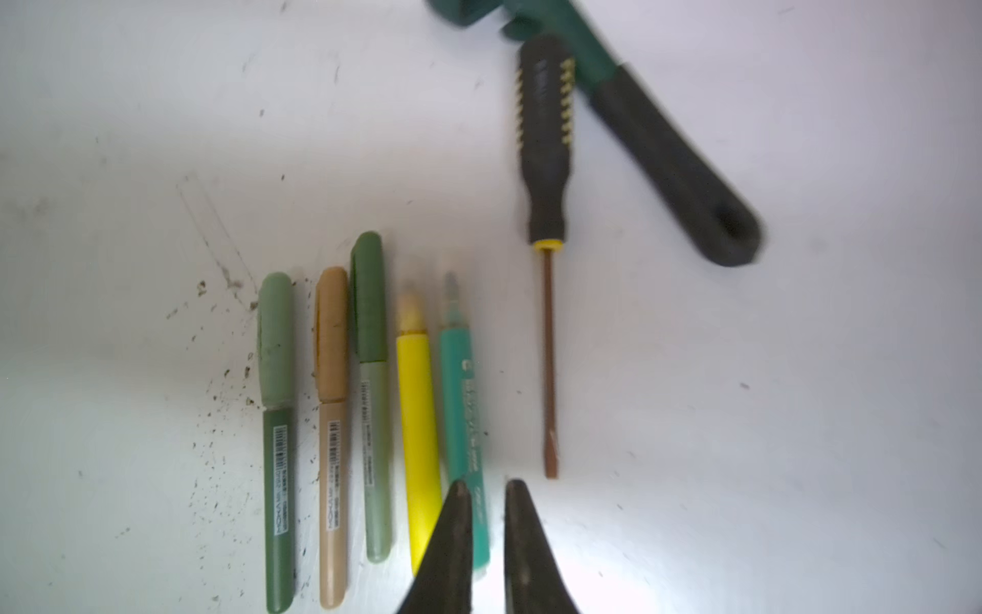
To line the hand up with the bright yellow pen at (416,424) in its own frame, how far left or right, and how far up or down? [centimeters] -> The gripper should go 3.1 cm left and 2.2 cm down.
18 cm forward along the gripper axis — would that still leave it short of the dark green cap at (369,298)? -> no
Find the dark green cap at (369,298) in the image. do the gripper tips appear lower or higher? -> The gripper tips are lower in the image.
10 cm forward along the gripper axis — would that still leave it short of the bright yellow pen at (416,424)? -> no
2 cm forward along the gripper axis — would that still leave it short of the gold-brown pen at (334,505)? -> yes
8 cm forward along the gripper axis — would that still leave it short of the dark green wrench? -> yes
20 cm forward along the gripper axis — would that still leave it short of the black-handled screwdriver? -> no
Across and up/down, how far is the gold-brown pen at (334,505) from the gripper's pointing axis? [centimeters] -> The in-plane displacement from the gripper axis to the gold-brown pen at (334,505) amounts to 6.6 cm left and 5.1 cm down.
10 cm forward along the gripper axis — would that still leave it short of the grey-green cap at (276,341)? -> no
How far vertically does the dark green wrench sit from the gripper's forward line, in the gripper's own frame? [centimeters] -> I'd say 7.9 cm up.
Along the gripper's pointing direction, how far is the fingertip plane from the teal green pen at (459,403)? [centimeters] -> Approximately 5.4 cm.
